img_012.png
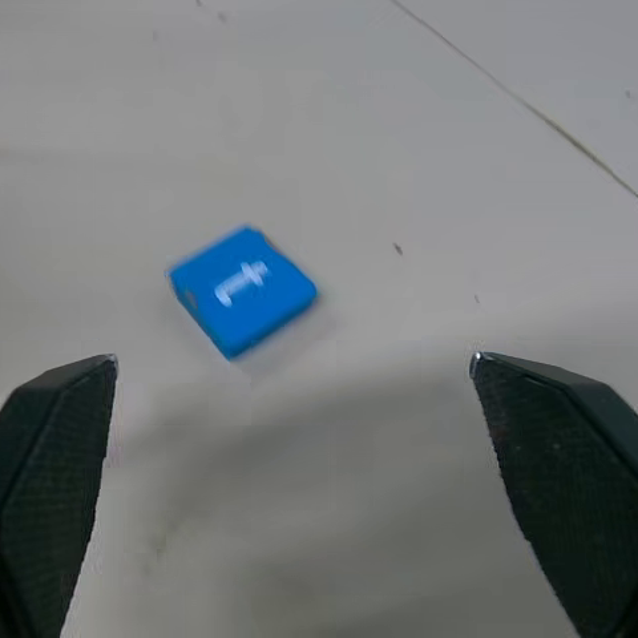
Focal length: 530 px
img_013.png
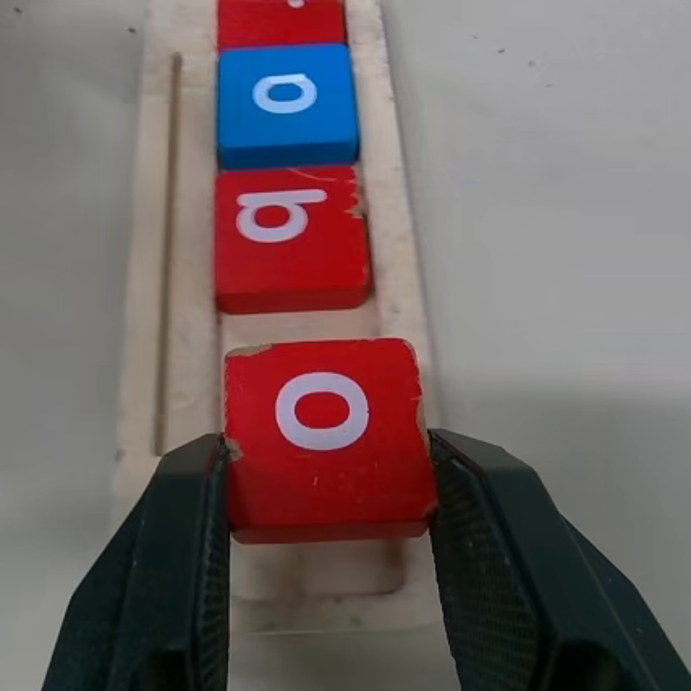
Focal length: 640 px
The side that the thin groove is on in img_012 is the right.
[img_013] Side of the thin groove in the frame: left.
